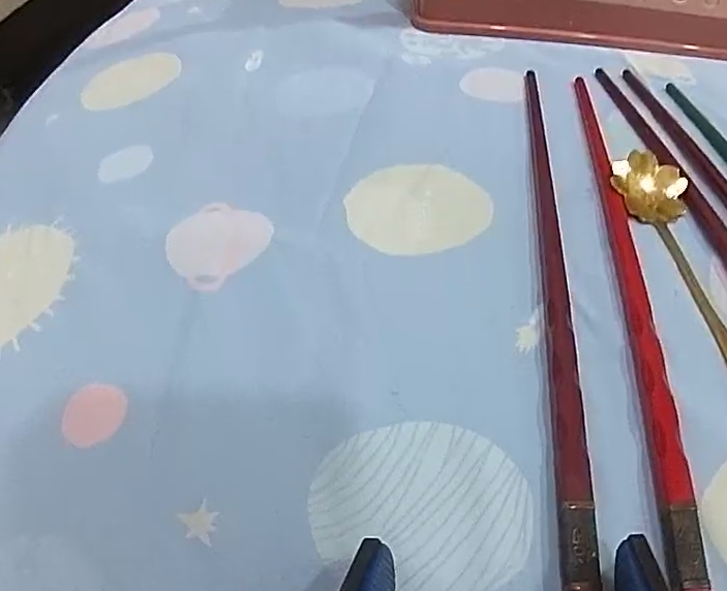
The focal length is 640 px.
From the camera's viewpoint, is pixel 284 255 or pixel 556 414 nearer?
pixel 556 414

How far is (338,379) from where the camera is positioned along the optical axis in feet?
0.512

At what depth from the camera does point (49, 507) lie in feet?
0.451

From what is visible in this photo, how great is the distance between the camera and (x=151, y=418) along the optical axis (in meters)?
0.153

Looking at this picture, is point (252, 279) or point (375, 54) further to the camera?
point (375, 54)

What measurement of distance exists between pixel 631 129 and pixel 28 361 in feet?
0.750

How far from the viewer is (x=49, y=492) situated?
14.1cm

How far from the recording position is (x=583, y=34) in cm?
29.0

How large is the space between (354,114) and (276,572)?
17.8 cm

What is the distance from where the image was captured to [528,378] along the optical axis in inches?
5.96

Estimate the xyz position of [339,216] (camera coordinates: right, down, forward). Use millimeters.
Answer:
(-8, -25, 200)

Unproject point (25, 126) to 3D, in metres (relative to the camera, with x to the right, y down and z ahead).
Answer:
(-0.173, -0.088, 0.280)

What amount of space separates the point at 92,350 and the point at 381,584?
0.110 meters

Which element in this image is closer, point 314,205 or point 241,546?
point 241,546

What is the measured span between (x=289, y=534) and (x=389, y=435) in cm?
3.3

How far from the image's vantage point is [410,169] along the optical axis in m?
0.216

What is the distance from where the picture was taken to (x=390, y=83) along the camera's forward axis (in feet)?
0.857

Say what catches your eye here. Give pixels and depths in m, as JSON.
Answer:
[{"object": "bright red chopstick", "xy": [644, 377], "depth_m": 0.145}, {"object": "gold flower spoon", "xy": [712, 325], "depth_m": 0.158}, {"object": "dark red chopstick", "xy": [564, 418], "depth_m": 0.140}]
